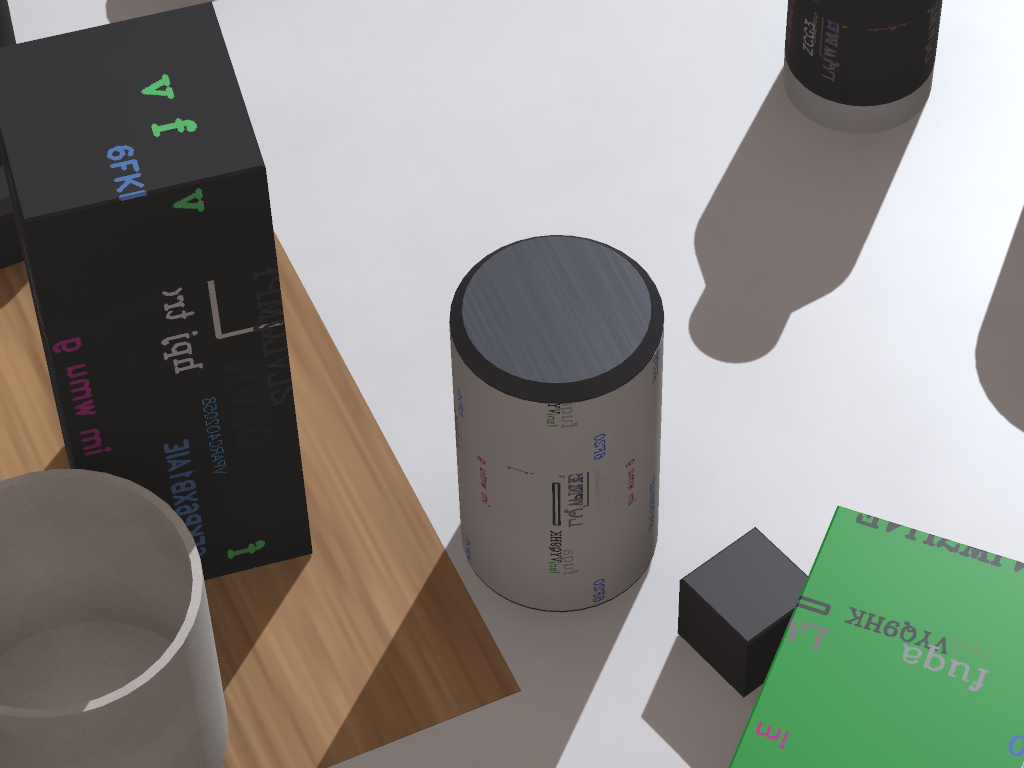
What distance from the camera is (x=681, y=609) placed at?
1024 millimetres

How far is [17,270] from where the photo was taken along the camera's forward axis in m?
1.138

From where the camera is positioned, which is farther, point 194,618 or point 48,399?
point 48,399

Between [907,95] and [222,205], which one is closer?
[222,205]

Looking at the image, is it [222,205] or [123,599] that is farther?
[123,599]

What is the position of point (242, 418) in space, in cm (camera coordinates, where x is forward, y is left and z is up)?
(99.2, 8.5, -1.1)

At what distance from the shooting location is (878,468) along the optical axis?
107.7 centimetres

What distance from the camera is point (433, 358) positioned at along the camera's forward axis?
43.72 inches

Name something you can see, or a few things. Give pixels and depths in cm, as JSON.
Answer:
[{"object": "box", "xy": [158, 275], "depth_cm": 92.8}, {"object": "cube", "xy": [740, 608], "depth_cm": 100.4}]

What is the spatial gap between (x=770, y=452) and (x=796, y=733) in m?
0.188

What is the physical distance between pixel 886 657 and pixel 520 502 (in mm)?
134

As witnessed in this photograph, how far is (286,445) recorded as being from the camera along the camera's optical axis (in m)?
1.009

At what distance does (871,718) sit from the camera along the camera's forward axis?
91.4cm

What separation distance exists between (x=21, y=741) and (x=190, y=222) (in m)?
0.162

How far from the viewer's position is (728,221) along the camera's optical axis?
1.147m

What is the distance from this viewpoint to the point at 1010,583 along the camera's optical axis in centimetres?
94.2

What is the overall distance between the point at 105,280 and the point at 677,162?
0.306m

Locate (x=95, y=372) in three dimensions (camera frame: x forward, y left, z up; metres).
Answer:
(0.954, 0.126, 0.003)
